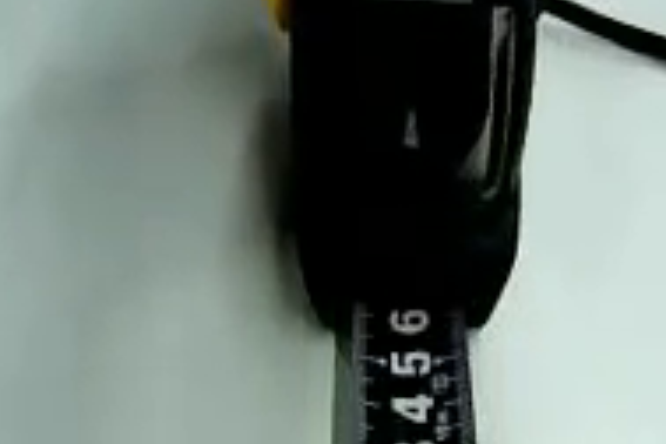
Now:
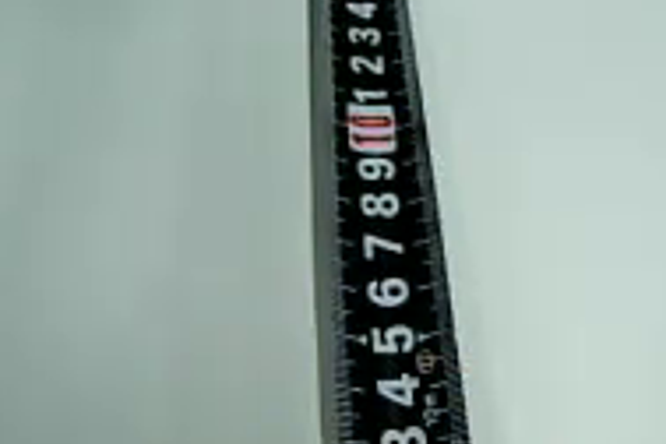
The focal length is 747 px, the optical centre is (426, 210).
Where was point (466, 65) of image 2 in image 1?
out of view
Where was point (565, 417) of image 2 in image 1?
out of view
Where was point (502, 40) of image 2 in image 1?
out of view
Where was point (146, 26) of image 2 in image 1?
out of view
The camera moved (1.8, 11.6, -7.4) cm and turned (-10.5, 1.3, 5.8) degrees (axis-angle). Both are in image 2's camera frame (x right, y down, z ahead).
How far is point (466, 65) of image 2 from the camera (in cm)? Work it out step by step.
Same point in image 1: out of view, so can't triangulate
Estimated depth ≈ 19.1 cm
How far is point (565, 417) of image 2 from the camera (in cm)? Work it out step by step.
Same point in image 1: out of view, so can't triangulate
Estimated depth ≈ 14.4 cm
